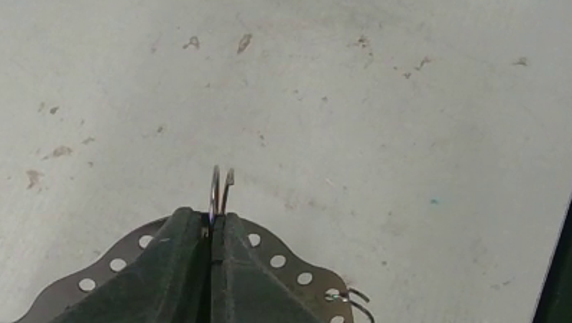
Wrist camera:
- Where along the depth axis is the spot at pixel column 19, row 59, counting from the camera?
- Around 283 mm.
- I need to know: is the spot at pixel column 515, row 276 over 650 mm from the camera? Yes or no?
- No
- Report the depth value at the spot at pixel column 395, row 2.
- The depth is 296 mm.
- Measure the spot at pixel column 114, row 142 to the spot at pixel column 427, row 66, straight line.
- I get 145 mm.
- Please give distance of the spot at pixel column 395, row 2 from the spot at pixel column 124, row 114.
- I'd say 137 mm.
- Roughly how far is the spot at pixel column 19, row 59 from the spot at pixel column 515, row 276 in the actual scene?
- Just about 239 mm.
